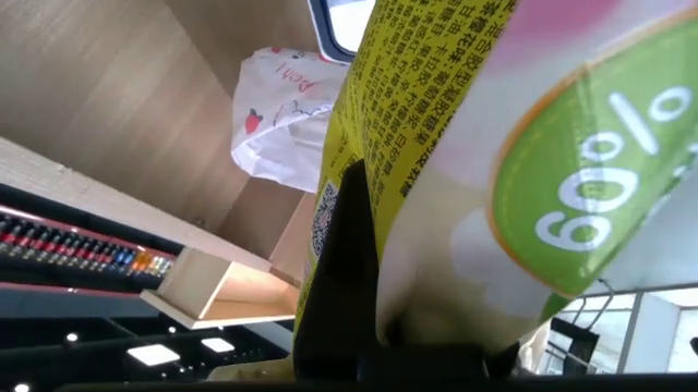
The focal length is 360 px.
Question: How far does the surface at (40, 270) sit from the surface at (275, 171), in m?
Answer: approx. 2.699 m

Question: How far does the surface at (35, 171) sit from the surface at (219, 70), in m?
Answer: approx. 0.397 m

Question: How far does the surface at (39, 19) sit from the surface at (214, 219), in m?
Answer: approx. 0.521 m

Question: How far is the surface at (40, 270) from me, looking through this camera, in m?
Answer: approx. 2.334 m

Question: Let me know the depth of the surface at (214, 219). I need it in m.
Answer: approx. 0.812 m

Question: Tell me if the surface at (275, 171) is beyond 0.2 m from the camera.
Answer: yes

